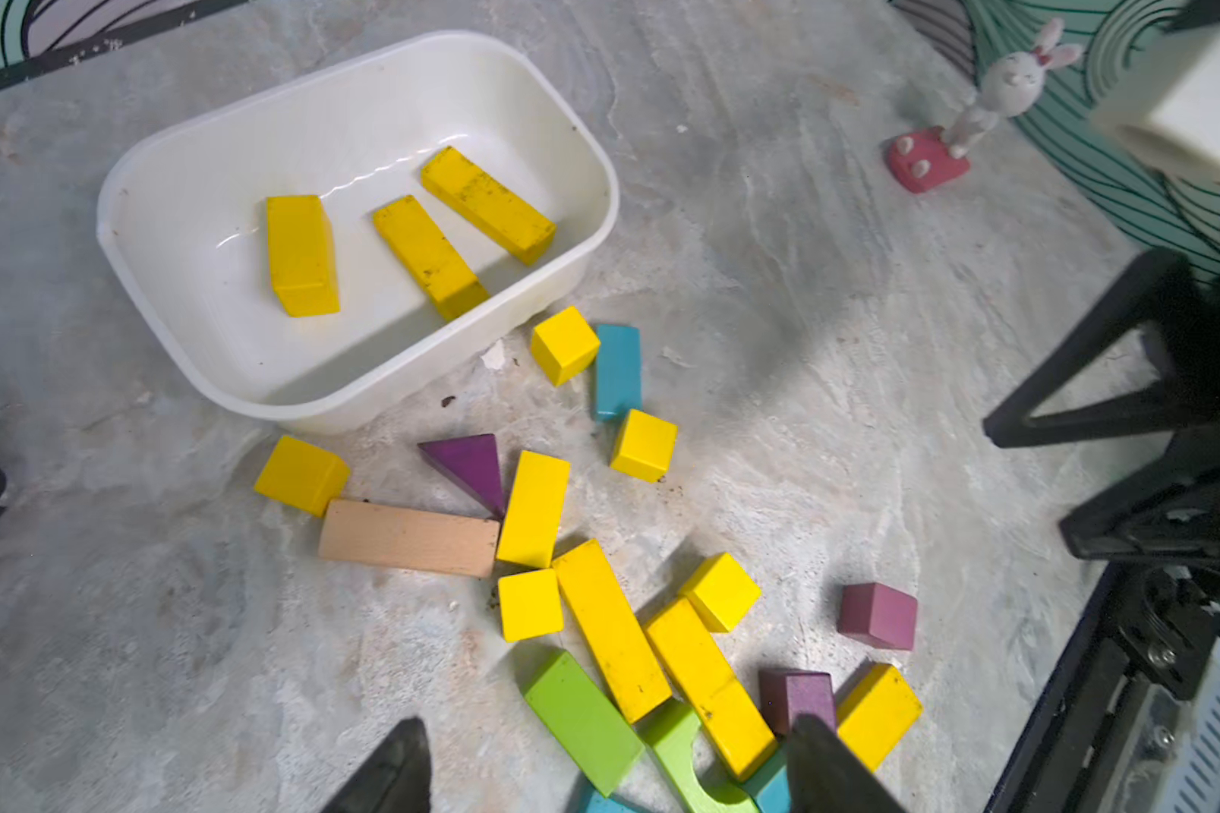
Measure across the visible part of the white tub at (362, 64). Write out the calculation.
Real size ≈ 25.1 cm
Opposite edges: (158, 341), (559, 93)
Size in pixels = sqrt((559 - 158)^2 + (341 - 93)^2) = 471 px
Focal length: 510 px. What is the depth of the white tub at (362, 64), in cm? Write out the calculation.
Depth = focal length * real size / size in pixels = 510 * 25.1 / 471 = 27.2 cm
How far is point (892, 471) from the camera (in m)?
0.364
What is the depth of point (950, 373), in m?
0.401
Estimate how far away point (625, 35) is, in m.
0.433
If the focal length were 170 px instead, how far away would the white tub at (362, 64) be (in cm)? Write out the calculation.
Depth = focal length * real size / size in pixels = 170 * 25.1 / 471 = 9.1 cm
